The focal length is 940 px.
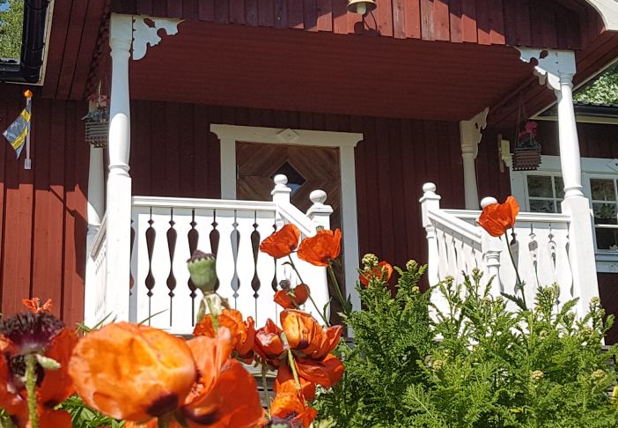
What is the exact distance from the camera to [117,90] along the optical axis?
21.3 feet

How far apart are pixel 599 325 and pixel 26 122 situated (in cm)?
514

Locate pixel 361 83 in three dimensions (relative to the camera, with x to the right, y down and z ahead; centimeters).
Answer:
(47, -118, 844)

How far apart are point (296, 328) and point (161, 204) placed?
16.2 ft

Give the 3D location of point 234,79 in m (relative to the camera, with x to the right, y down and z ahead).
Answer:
(-0.65, -1.18, 8.22)

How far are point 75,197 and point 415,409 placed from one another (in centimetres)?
585

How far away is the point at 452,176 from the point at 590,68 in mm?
1872

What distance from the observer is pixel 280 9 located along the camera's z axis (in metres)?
6.88

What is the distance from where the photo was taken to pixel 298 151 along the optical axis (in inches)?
365

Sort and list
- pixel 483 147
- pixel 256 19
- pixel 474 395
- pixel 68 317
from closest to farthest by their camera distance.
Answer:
1. pixel 474 395
2. pixel 256 19
3. pixel 68 317
4. pixel 483 147

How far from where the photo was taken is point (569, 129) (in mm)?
7421

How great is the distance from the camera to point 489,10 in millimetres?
7429

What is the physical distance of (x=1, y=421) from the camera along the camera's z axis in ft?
3.43

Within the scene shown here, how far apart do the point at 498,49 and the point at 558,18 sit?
53 cm

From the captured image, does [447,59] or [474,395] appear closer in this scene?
[474,395]

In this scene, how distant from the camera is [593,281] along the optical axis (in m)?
6.99

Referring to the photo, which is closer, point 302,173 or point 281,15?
point 281,15

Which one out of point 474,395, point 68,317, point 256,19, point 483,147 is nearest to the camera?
point 474,395

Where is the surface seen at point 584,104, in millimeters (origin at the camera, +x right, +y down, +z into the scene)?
(2706, -1079, 9244)

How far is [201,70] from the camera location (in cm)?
802

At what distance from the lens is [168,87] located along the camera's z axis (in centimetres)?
840

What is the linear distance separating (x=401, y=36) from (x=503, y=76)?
1.64 meters

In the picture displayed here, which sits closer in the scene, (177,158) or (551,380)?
(551,380)
